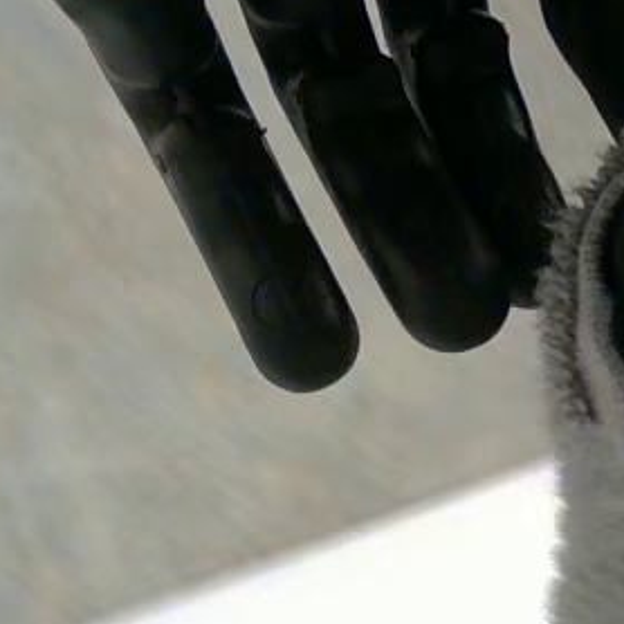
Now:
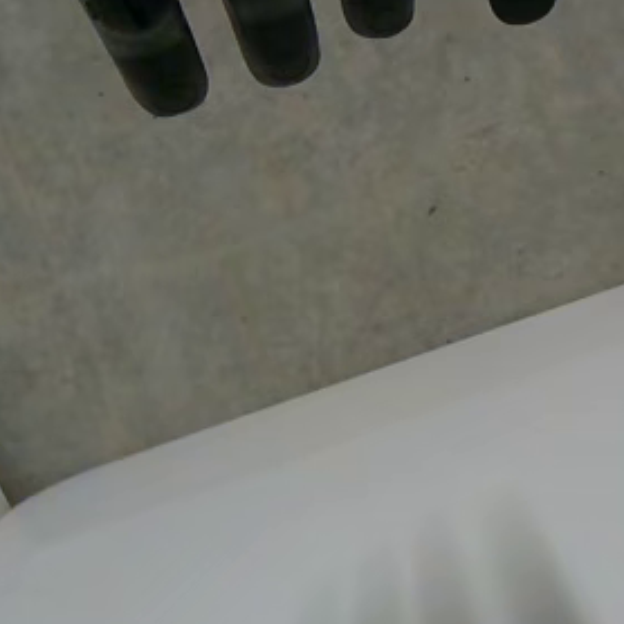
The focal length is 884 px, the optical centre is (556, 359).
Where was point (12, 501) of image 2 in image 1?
out of view
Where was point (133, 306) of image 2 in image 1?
[68, 498]
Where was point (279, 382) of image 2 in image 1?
[208, 565]
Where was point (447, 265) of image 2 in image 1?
[370, 453]
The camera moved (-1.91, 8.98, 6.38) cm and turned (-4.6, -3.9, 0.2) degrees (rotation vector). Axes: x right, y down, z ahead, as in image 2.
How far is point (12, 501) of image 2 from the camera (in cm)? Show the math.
Match in image 1: out of view, so can't triangulate
Depth ≈ 63.8 cm
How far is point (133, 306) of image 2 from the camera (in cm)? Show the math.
Match in image 1: (68, 498)
Lens distortion: small
Corrected for the turn = (68, 498) rotated by (4.6, 3.9, -0.2) degrees = (148, 424)
Disparity in y = 424 - 306 = 118 px
Pixels from centre = 424 - 359 = 65 px
Depth = (focal length · move down - pixels from centre · move ahead) / disparity = (884 · 8.98 - 65 · 6.38) / 118 = (7938.32 - 414.7) / 118 = 7523.62 / 118 = 63.8 cm
